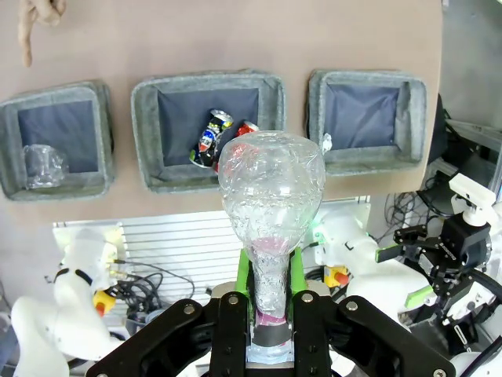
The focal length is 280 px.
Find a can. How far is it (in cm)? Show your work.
Pixel: (202, 155)
Edges: (198, 165), (224, 111)
Apparent size = √((224 - 198)² + (165 - 111)²) = 60 px
Physical size ≈ 11.9 cm
Depth = focal length · physical size / apparent size = 280 · 11.9 / 60 = 55.5 cm
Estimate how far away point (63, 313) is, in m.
0.490
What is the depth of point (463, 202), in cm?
33.9
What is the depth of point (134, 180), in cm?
60.0
